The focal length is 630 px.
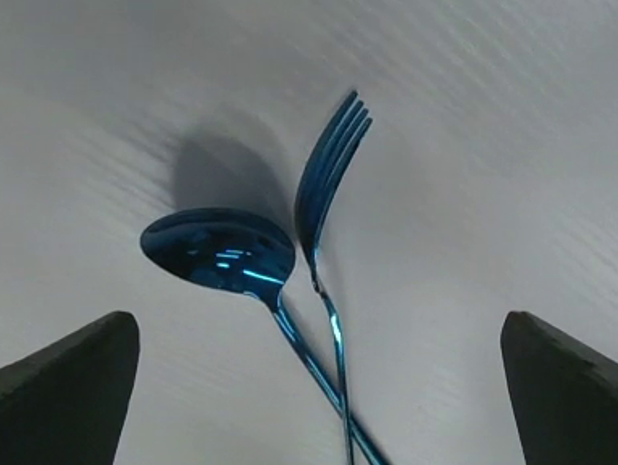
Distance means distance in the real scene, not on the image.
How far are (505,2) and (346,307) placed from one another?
10.8 centimetres

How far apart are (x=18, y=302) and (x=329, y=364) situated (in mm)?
111

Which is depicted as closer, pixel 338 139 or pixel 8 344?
pixel 338 139

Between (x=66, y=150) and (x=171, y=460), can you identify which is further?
(x=171, y=460)

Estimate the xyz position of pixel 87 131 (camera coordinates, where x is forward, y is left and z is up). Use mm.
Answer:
(177, 61, 28)

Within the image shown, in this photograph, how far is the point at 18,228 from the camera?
7.85 inches

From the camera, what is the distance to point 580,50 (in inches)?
6.10

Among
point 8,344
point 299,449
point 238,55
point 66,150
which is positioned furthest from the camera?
point 299,449

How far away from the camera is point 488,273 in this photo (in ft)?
0.659

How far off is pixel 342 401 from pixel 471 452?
0.216ft

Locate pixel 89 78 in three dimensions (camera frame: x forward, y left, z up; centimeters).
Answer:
(16.7, 5.7, 4.0)

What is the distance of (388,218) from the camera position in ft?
0.623

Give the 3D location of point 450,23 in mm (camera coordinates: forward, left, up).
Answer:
(153, -35, 51)

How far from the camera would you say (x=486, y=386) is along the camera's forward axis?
23.5 cm

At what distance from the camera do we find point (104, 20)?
0.517 ft

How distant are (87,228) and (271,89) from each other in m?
0.076

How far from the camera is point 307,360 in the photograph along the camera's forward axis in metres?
0.227

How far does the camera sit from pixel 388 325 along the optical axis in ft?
0.715

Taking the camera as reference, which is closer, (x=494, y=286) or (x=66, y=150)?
(x=66, y=150)

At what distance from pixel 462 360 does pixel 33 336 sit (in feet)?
0.508

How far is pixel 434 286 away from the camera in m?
0.205

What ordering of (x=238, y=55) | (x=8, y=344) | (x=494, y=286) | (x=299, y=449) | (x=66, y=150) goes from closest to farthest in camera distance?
(x=238, y=55) → (x=66, y=150) → (x=494, y=286) → (x=8, y=344) → (x=299, y=449)

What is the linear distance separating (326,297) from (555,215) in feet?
0.251
